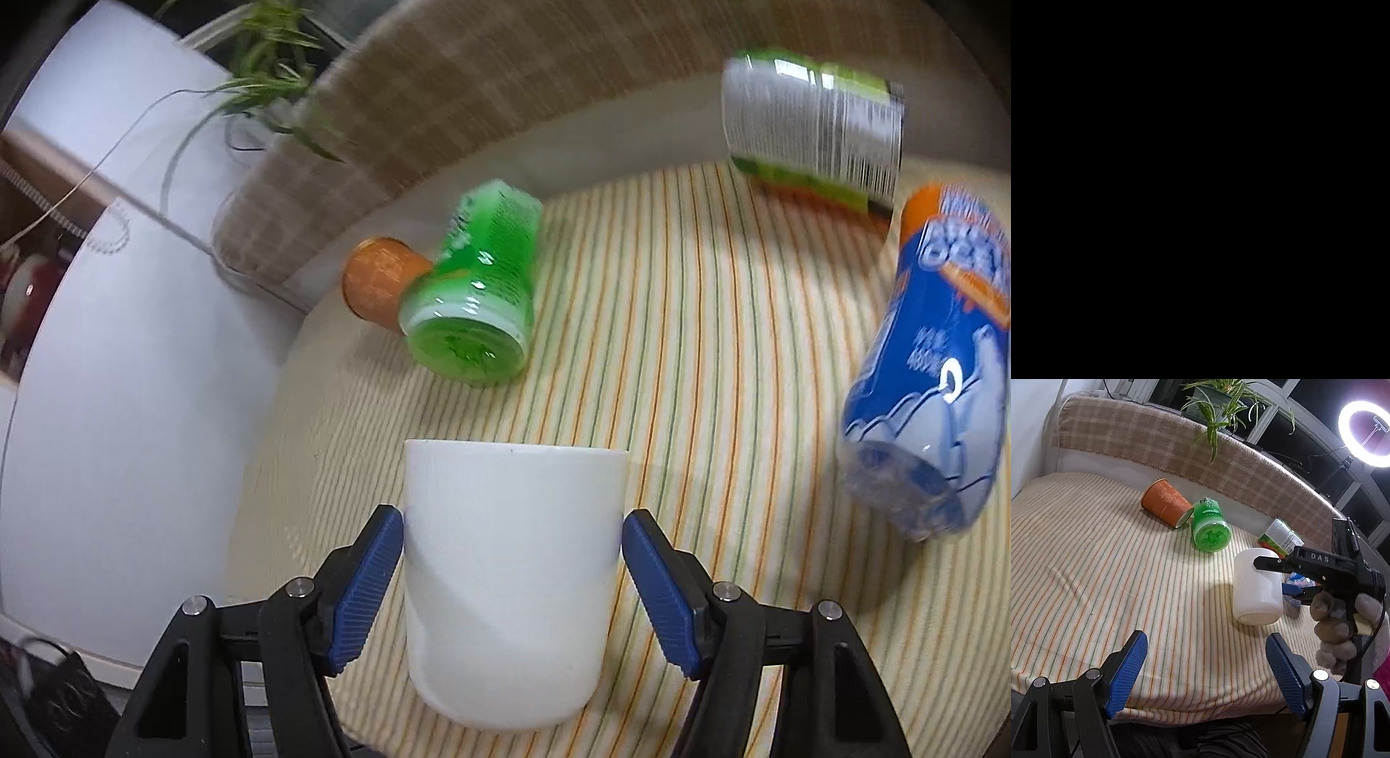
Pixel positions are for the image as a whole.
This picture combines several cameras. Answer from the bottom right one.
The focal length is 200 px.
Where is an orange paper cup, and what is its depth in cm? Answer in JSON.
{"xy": [1167, 503], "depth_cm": 33.1}
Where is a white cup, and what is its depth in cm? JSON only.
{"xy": [1257, 589], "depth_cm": 25.3}
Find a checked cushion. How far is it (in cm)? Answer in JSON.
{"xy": [1171, 443], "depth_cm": 34.8}
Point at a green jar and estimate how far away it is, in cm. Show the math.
Pixel: (1210, 526)
Endpoints: (1192, 533), (1224, 518)
Apparent size = √((1224 − 1192)² + (533 − 518)²) = 35 px
True size ≈ 6.1 cm
Depth = focal length × true size ÷ apparent size = 200 × 6.1 ÷ 35 = 34.9 cm
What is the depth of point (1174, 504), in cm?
33.2
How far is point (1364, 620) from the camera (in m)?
0.17
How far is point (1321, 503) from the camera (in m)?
0.47
